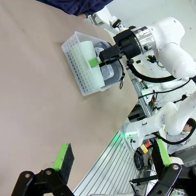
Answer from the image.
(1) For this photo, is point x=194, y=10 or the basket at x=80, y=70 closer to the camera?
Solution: the basket at x=80, y=70
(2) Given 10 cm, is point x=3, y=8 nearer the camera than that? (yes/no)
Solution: no
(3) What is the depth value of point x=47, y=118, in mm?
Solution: approx. 332 mm
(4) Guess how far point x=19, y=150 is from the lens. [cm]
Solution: approx. 24.2 cm
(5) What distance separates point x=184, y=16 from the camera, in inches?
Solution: approx. 105.6 in
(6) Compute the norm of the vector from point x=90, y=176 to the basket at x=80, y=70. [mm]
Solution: approx. 437 mm
